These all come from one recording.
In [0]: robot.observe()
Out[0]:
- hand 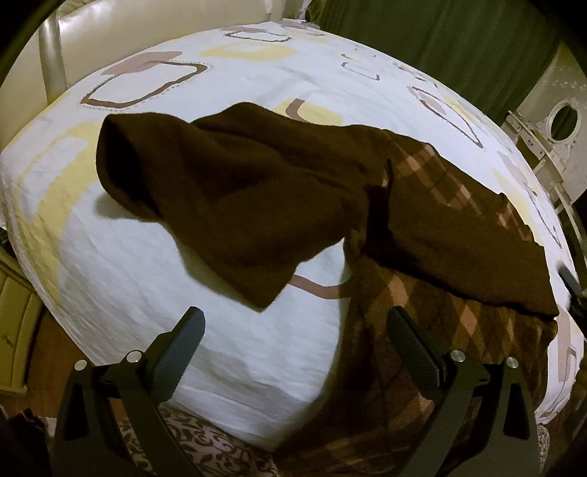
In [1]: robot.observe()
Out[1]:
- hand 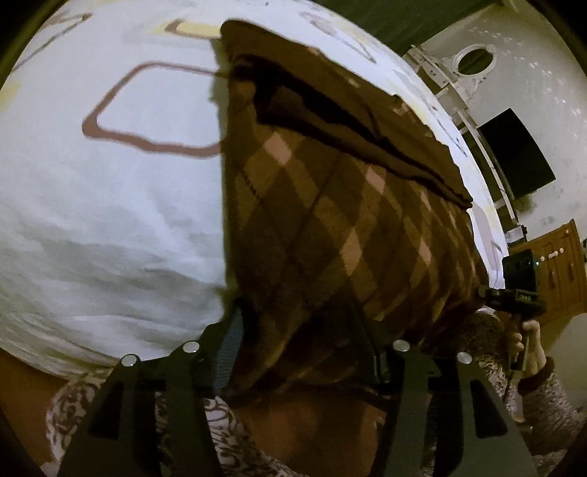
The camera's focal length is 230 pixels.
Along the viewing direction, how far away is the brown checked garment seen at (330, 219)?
Roughly 12.0 centimetres
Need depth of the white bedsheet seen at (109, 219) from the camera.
Roughly 7.2 centimetres
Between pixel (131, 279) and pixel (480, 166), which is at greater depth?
Pixel (480, 166)
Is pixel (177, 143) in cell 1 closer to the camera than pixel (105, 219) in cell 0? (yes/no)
Yes
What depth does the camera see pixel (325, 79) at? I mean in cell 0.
Roughly 33.4 centimetres
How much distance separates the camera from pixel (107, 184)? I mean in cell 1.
Roughly 7.3 centimetres
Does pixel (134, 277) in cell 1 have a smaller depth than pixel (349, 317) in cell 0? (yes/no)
Yes
